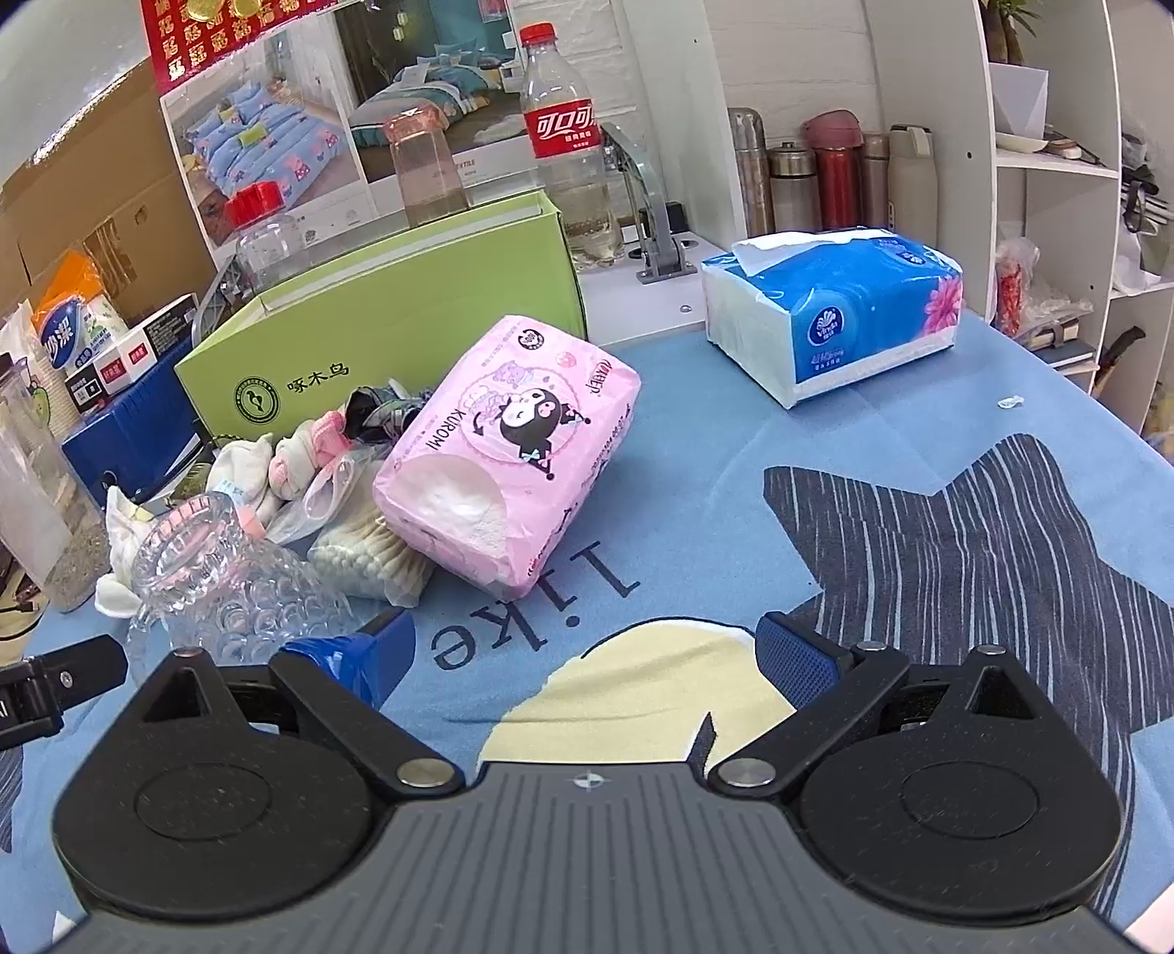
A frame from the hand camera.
Query: What's the grasp width for the pink tissue pack @ (x=499, y=461)? Use cm.
Result: 7.4 cm, roughly.
Query: The pink tissue pack @ (x=499, y=461) is how far from the green cardboard box @ (x=401, y=306)? Use cm.
Result: Straight line: 16.0 cm.
Query: Which is nearer to us in this shot, the blue tissue pack @ (x=821, y=312) or the green cardboard box?
Result: The nearer one is the blue tissue pack.
